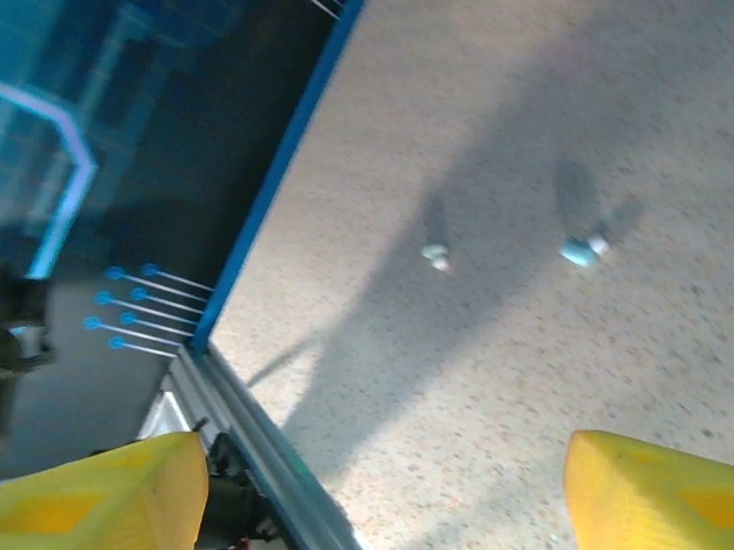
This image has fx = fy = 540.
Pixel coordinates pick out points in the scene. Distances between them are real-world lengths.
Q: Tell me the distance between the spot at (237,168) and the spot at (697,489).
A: 29.0 inches.
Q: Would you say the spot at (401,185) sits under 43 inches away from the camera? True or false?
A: True.
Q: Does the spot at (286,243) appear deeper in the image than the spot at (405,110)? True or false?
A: True.
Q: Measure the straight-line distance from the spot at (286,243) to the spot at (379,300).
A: 8.0 inches.
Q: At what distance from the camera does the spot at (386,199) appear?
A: 20.4 inches.
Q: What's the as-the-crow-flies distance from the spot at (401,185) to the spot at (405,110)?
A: 3.6 inches.
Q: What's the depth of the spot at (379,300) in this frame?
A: 18.8 inches.
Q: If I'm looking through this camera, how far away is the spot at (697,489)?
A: 2.7 inches.
